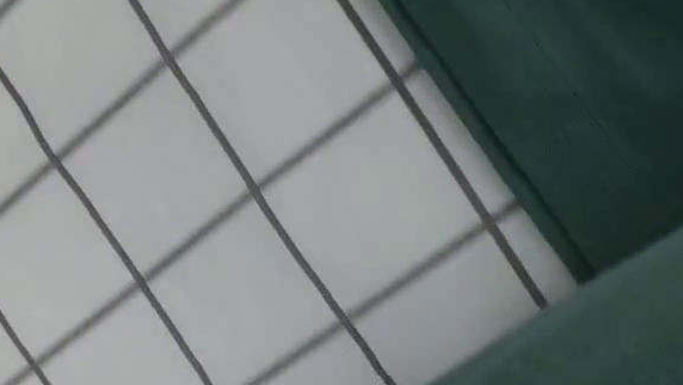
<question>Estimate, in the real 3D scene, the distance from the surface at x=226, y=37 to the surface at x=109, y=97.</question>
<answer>4.0 cm</answer>
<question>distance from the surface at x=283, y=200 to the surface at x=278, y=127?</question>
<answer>1.9 cm</answer>
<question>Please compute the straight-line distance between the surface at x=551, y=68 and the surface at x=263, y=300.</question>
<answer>10.0 cm</answer>
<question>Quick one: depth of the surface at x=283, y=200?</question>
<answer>28.5 cm</answer>
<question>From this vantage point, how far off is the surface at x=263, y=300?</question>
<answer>29.2 cm</answer>
